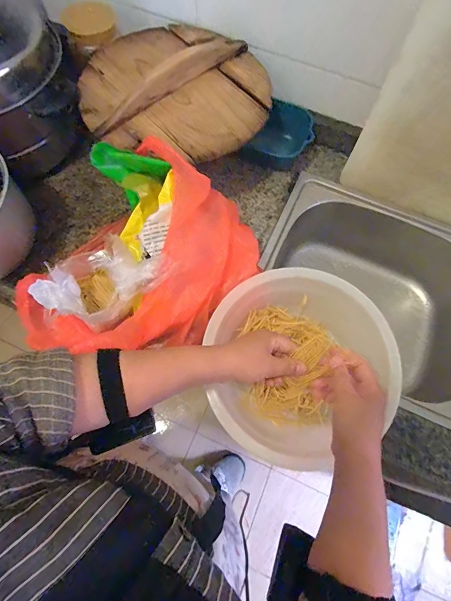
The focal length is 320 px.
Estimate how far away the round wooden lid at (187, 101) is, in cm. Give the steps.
Opposite edges: (78, 90), (272, 90)
Actual size ≈ 33.9 cm
Size in pixels = 272 - 78 = 194 px
Depth = focal length * actual size / size in pixels = 320 * 33.9 / 194 = 55.9 cm
